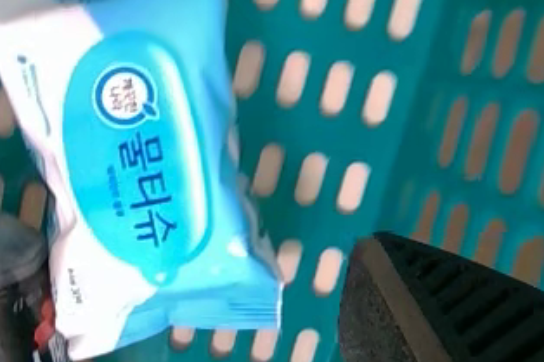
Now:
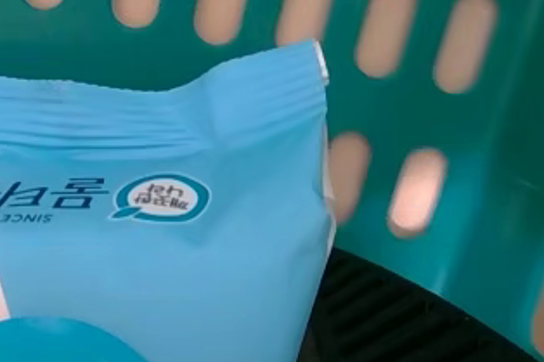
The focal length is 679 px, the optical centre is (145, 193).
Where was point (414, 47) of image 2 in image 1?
[377, 12]
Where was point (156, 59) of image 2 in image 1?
[233, 17]
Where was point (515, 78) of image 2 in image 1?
[433, 30]
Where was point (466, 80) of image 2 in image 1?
[406, 31]
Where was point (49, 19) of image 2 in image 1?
out of view
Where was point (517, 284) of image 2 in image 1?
[433, 138]
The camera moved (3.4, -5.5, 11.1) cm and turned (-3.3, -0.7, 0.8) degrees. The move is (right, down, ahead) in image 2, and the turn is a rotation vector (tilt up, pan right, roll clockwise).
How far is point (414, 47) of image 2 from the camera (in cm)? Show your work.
Match in image 1: (377, 12)
Lens distortion: small
With the camera's turn undone = (377, 12) rotated by (3.3, 0.7, -0.8) degrees = (388, -35)
Shift in y = -35 - 47 = -82 px
Pixels from centre = -35 - 193 = -228 px
Depth = (focal length * move down - pixels from centre * move ahead) / shift = (679 * (-5.5) - (-228) * 11.1) / (-82) = (-3734.5 - (-2530.8)) / (-82) = -1203.7 / (-82) = 14.7 cm
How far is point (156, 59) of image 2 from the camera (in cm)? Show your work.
Match in image 1: (233, 17)
Lens distortion: small
With the camera's turn undone = (233, 17) rotated by (3.3, 0.7, -0.8) degrees = (240, -27)
Shift in y = -27 - 59 = -86 px
Pixels from centre = -27 - 193 = -220 px
Depth = (focal length * move down - pixels from centre * move ahead) / shift = (679 * (-5.5) - (-220) * 11.1) / (-86) = (-3734.5 - (-2442)) / (-86) = -1292.5 / (-86) = 15.0 cm
